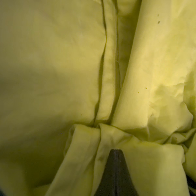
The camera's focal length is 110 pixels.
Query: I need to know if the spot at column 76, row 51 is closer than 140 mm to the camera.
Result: yes
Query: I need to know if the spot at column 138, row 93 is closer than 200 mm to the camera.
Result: yes
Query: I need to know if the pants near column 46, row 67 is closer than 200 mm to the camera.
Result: yes
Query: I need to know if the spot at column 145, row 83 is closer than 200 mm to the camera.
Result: yes
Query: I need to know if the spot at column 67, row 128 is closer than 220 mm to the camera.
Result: yes
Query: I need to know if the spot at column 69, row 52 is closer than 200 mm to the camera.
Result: yes
